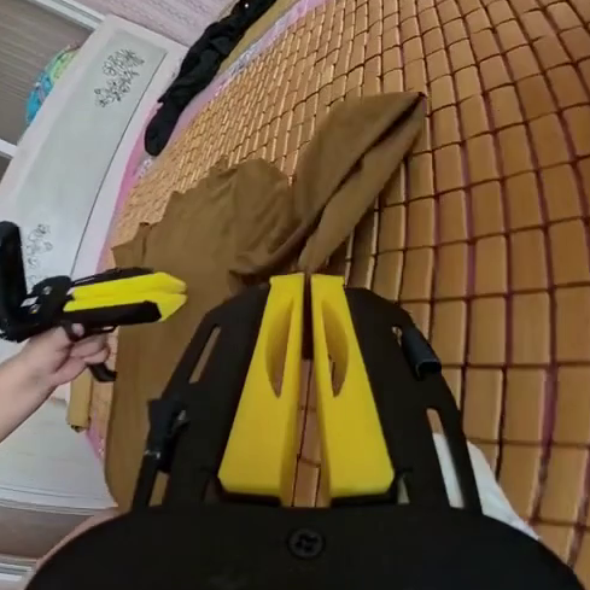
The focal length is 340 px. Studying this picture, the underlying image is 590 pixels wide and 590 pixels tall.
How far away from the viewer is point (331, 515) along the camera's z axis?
5.0 centimetres

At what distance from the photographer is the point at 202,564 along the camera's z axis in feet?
0.14

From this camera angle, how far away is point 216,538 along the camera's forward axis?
0.05 meters

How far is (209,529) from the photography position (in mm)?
48

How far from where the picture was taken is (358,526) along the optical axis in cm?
4.8

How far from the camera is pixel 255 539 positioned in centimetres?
4.7

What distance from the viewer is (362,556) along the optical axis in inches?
1.72

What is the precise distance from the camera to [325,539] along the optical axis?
0.05 metres
